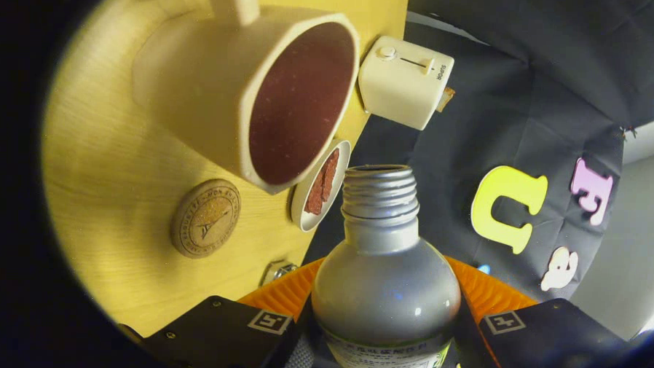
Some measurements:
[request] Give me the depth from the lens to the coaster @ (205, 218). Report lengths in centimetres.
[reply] The depth is 19.0 cm.
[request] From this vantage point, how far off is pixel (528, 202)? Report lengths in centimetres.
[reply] It's about 64.9 cm away.
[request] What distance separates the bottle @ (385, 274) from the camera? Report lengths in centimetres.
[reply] 8.1 cm or so.
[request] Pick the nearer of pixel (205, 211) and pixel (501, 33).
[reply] Looks like pixel (205, 211).
